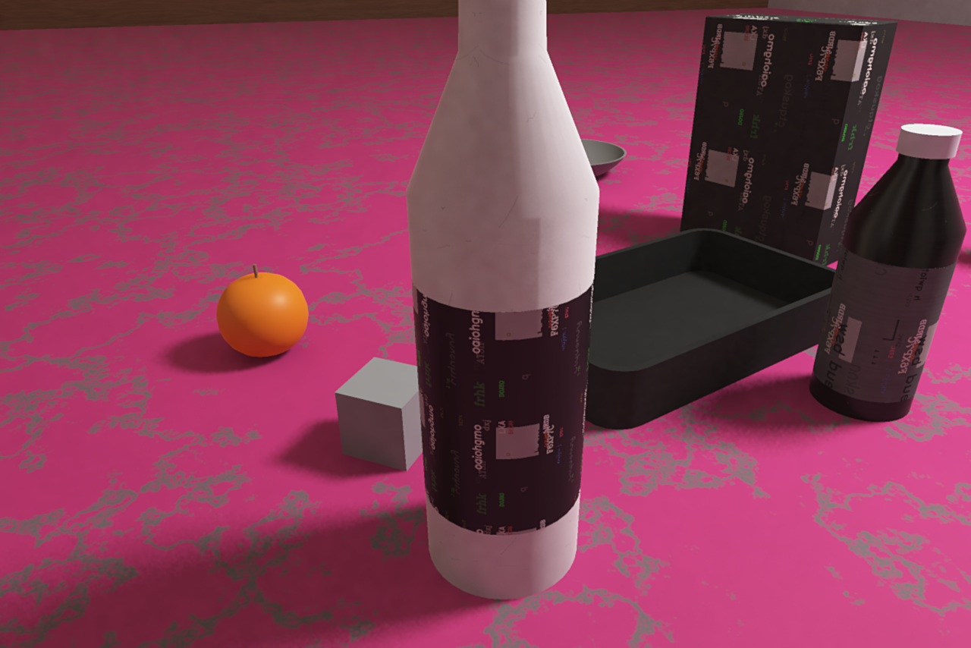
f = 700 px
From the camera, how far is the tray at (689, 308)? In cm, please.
60 cm
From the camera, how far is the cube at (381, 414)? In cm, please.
40 cm
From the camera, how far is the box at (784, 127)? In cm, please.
64 cm
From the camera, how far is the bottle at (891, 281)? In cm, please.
41 cm
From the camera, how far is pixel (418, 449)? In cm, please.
42 cm
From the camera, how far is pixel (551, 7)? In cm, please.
395 cm
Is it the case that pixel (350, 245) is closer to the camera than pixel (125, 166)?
yes
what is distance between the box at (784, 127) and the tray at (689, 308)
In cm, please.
20 cm
